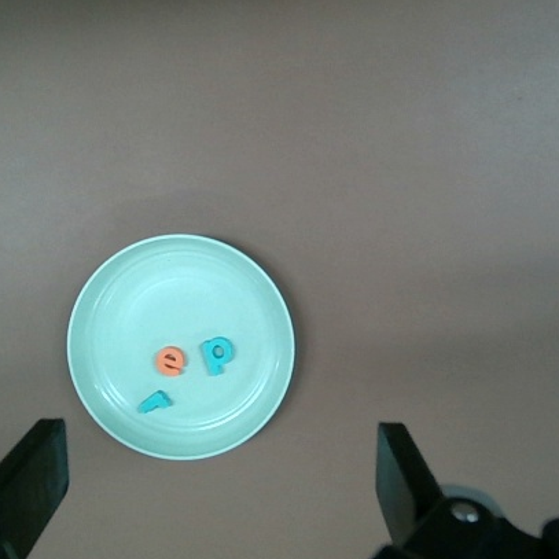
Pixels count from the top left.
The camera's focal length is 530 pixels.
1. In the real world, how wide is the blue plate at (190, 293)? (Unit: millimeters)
Approx. 198 mm.
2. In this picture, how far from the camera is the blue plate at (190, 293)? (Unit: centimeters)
Approx. 47.9 cm.
